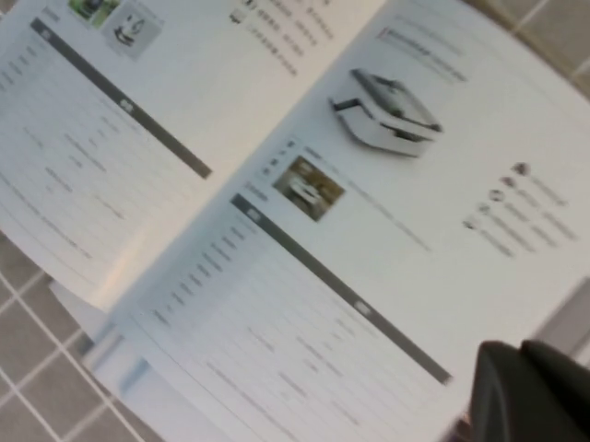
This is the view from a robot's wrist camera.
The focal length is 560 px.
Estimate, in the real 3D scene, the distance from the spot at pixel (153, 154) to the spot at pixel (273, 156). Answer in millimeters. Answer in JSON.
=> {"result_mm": 76}
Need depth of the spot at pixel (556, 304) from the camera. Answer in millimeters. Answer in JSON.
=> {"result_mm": 339}
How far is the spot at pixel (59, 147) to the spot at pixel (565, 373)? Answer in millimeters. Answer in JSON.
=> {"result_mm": 338}
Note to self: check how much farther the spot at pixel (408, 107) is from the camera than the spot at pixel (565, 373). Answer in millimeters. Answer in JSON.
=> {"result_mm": 250}
